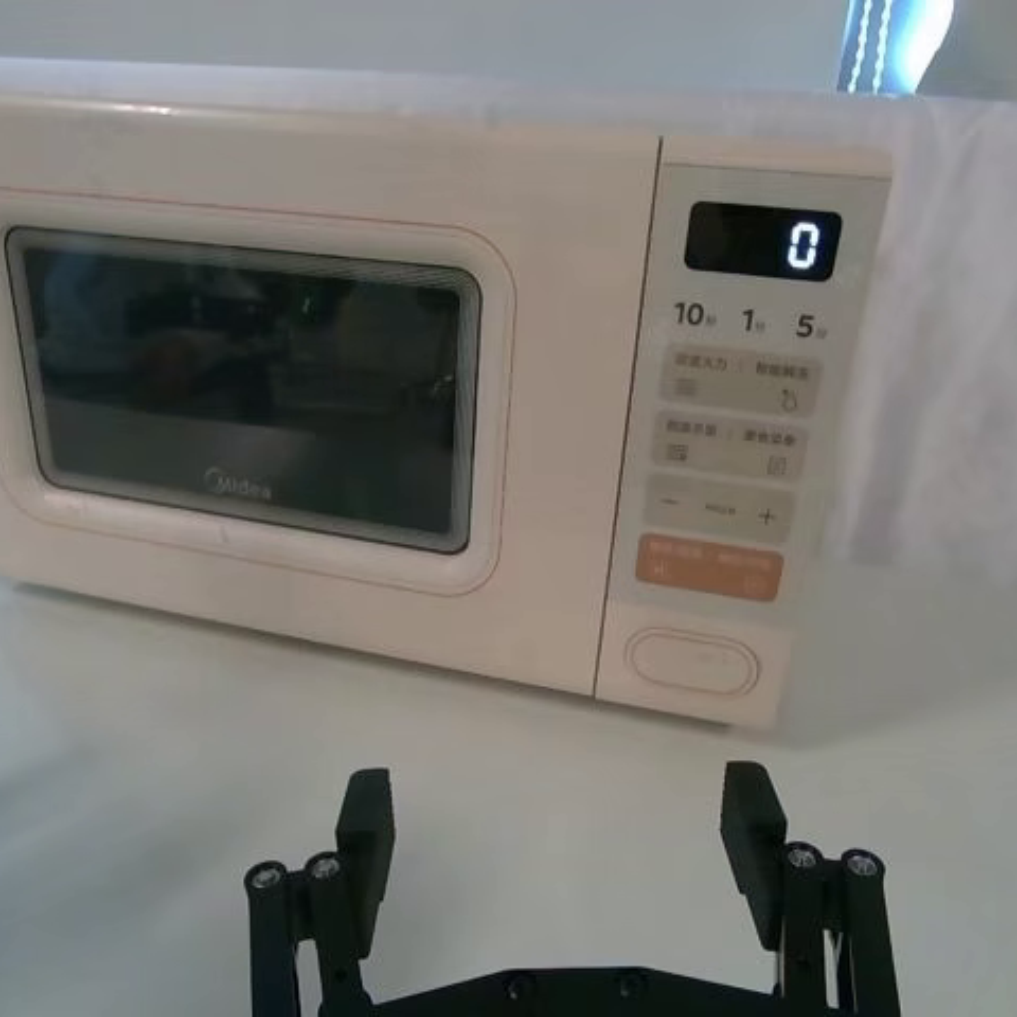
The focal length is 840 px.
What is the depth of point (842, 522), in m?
0.648
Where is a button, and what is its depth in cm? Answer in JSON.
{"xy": [668, 657], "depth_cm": 36.6}
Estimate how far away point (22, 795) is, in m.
0.317
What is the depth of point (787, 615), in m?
0.347
